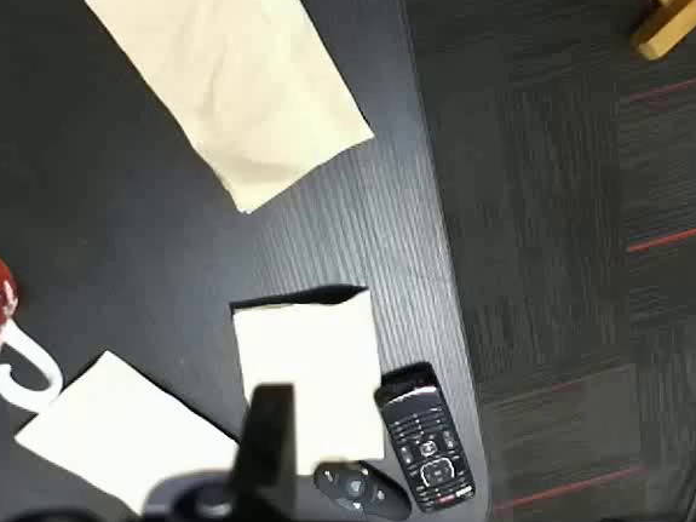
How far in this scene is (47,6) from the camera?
1.758ft

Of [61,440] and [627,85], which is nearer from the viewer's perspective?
[61,440]

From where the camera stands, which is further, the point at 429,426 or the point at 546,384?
the point at 546,384

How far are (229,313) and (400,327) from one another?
13.4 cm

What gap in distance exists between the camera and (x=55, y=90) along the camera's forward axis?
559 millimetres

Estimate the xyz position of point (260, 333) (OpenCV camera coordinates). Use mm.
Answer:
(-66, 55, 672)

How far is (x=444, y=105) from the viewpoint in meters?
1.65

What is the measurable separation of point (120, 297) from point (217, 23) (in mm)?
207

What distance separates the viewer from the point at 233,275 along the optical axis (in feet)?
2.11

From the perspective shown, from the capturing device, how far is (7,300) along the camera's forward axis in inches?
23.54

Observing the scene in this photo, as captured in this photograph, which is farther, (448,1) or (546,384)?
(546,384)

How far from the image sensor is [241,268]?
2.107 feet

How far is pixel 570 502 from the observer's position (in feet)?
7.36

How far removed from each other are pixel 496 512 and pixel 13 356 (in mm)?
1778

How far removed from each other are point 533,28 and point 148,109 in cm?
116.8

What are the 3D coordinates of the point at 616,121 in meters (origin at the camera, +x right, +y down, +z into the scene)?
(0.517, -0.266, 1.721)

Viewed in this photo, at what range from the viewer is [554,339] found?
1967 mm
